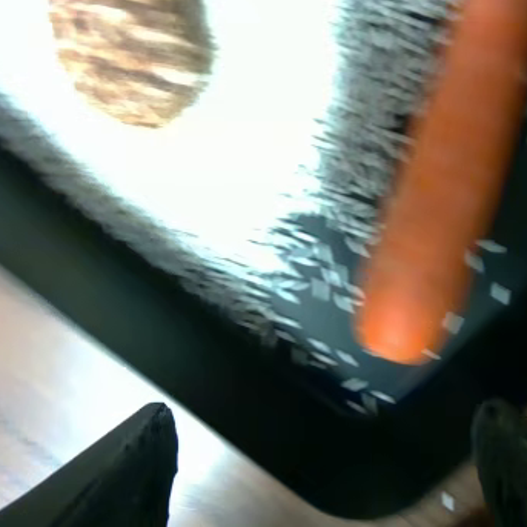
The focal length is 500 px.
Question: fingertips to the carrot at <440, 209>, forward component along the gripper's pointing direction only, in mm? A rough figure will do. Number only.
Answer: 58

Question: how far left right up down to get on the carrot at <440, 209>
Report lengths in mm. A rough figure will do. Number only. Positive means right and down.
Answer: (+32, -22)

